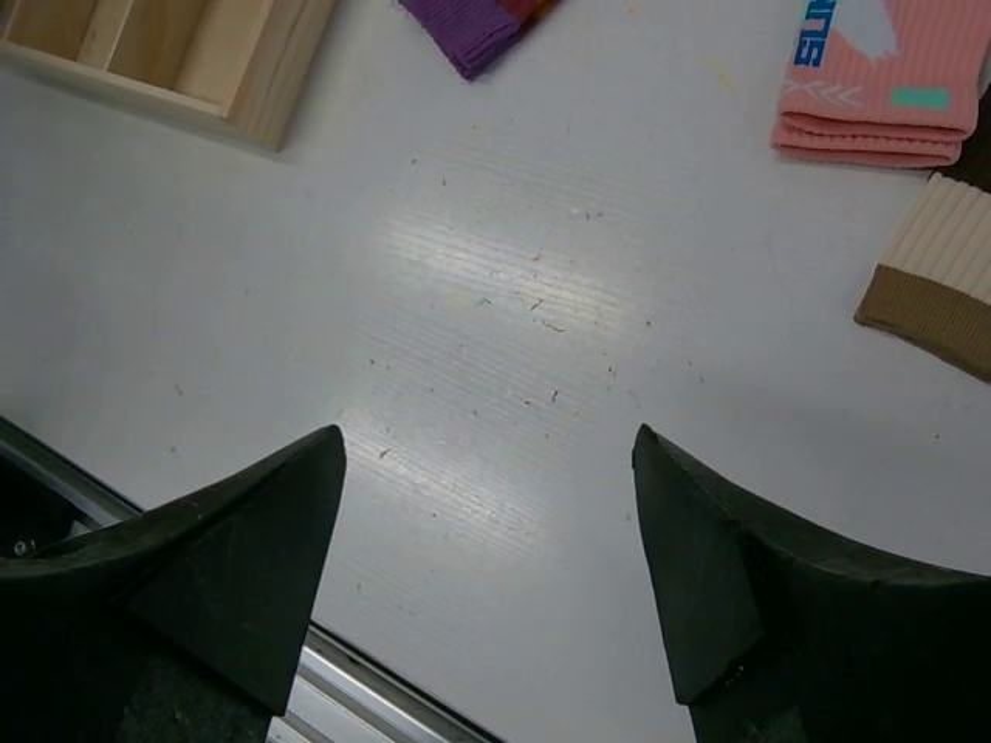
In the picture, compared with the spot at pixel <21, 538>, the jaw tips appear higher.
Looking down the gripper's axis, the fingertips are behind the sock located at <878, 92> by 0.195 m.
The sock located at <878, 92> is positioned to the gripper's right.
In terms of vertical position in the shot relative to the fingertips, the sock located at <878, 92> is further up.
